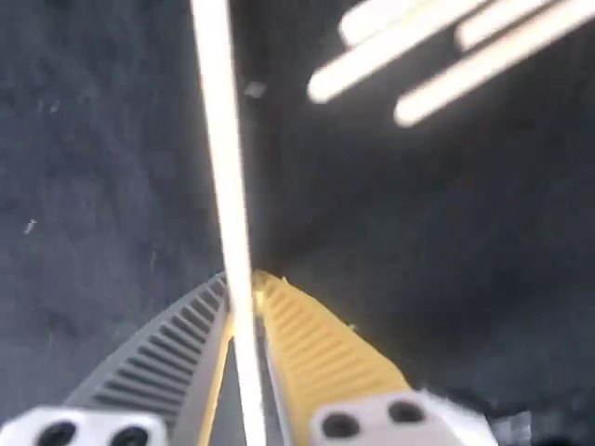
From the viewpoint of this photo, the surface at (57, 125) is 3.9 inches away.
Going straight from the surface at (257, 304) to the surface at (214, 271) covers 0.7 inches.
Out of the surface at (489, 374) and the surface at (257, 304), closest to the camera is the surface at (257, 304).
